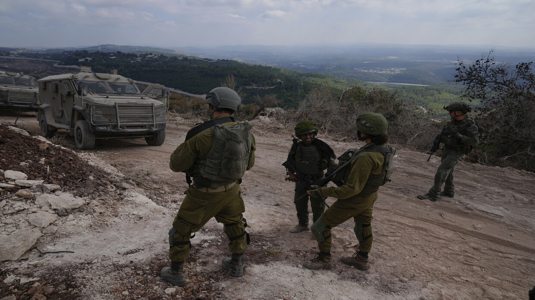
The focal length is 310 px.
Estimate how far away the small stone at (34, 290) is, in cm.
230.7
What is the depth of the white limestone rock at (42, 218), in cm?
328.1
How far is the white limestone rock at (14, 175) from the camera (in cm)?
379.3
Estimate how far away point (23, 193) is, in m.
3.50
